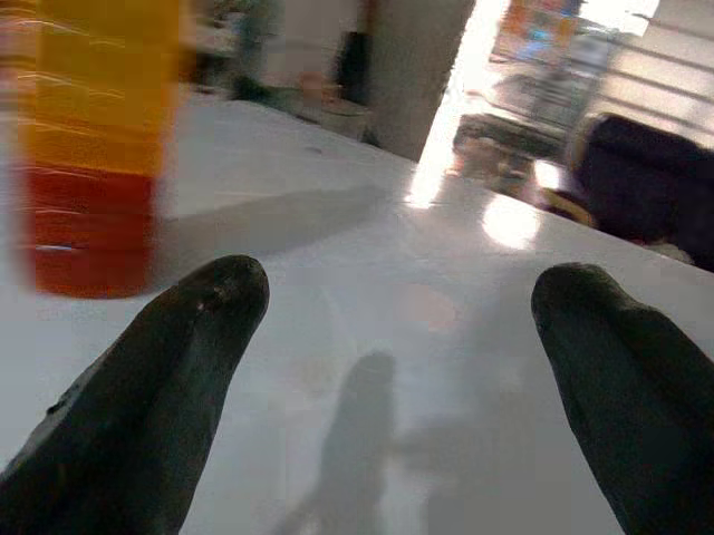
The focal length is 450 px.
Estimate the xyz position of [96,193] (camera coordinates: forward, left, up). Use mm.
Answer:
(185, 106, 28)

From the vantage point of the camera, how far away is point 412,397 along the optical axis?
0.616ft

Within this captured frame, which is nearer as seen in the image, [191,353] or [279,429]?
[191,353]

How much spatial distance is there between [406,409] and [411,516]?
1.79 inches

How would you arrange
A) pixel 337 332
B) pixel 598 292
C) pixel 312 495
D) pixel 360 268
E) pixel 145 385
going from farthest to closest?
pixel 360 268 → pixel 337 332 → pixel 312 495 → pixel 598 292 → pixel 145 385

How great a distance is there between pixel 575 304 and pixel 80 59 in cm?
18.0

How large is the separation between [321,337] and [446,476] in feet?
0.264

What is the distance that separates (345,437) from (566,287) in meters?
0.101

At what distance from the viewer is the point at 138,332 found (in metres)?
0.066

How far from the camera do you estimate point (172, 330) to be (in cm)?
6.7

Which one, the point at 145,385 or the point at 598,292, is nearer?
the point at 145,385

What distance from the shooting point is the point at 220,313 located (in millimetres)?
77

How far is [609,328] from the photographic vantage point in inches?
2.99

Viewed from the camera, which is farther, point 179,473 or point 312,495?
point 312,495

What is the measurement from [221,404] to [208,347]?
0.016 m

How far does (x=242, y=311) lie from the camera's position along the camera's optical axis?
0.288 ft

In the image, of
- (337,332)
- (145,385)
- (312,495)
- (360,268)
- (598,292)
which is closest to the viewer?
(145,385)

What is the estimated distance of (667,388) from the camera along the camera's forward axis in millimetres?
63

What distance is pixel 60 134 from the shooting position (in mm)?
170

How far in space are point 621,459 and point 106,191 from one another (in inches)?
7.68

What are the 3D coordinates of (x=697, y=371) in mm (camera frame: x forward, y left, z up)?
(62, -47, -15)

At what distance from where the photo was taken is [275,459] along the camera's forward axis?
14.2 cm

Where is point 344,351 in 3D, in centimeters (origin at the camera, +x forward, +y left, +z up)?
(20.3, 0.5, -4.0)
